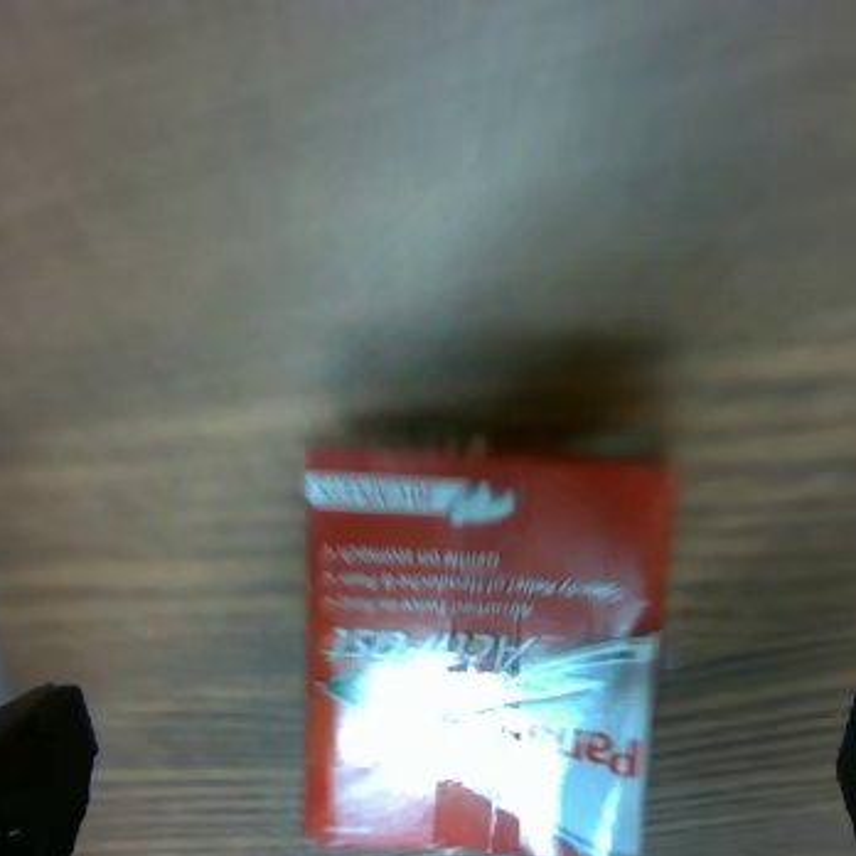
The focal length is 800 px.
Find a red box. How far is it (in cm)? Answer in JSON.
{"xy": [488, 554], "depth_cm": 15.3}
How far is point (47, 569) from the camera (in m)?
0.207
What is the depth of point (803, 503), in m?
0.187
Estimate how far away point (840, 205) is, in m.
0.174
